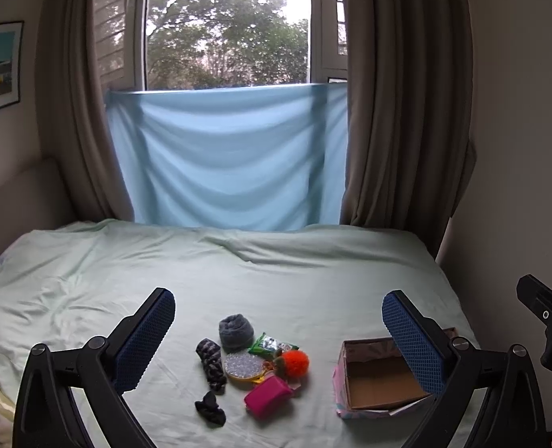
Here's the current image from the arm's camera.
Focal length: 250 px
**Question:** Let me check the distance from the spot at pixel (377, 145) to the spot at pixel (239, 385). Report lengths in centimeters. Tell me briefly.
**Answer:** ~87.9 cm

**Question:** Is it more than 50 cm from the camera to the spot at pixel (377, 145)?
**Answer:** yes

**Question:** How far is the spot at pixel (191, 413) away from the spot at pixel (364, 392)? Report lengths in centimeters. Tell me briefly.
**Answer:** Somewhere around 39.7 cm.

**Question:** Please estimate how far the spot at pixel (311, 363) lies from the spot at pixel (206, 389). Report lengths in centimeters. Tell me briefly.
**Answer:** approx 26.8 cm

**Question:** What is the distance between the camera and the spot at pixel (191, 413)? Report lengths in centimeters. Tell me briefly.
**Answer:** That's 41.0 cm.

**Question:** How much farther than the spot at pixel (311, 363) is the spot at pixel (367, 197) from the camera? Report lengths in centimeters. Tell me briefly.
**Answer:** It's 40.0 cm farther away.

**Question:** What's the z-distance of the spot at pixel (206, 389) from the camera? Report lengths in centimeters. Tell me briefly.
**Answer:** Estimated at 47.1 cm.

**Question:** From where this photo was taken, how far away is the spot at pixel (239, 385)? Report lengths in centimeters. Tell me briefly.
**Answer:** It's 48.7 cm away.

